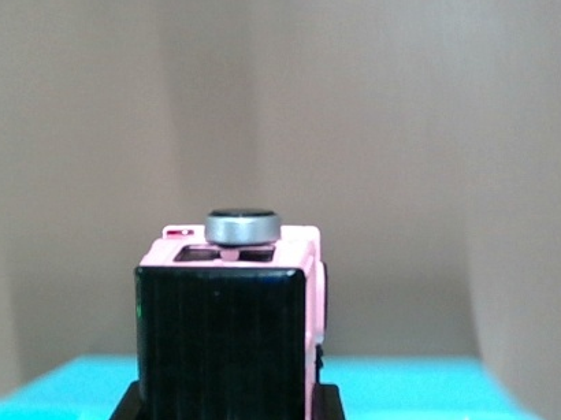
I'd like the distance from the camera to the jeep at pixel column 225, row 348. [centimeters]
12.8 cm.
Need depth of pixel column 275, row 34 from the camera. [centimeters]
34.3 cm.
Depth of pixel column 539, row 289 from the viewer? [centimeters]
33.8 cm.
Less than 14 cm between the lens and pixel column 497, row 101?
No.
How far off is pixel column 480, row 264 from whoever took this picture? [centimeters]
34.1 cm.
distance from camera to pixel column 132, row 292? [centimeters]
37.4 cm.
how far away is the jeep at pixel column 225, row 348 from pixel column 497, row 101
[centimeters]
26.9 cm.
